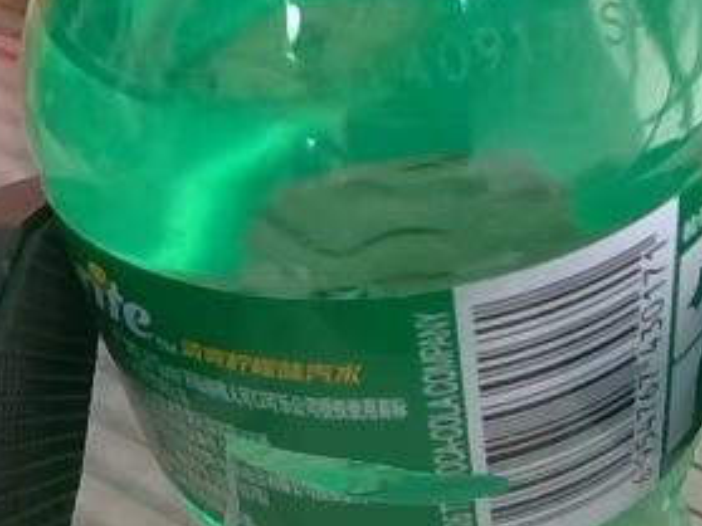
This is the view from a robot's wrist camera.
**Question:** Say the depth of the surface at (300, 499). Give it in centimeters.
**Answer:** 7.9 cm

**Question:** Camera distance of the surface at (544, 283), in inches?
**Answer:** 2.6 in

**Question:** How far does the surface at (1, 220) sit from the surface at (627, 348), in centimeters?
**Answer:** 4.9 cm

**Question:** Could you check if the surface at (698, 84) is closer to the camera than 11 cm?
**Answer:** yep

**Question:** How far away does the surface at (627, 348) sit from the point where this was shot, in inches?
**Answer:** 2.9 in

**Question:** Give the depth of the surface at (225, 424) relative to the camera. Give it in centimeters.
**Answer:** 7.5 cm

